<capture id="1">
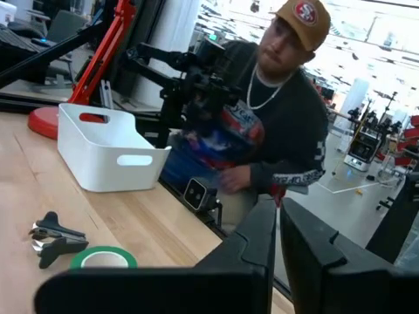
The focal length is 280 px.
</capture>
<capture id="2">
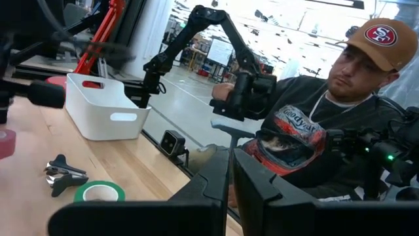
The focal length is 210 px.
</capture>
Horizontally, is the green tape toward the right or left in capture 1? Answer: Left.
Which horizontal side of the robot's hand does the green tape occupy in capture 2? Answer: Left.
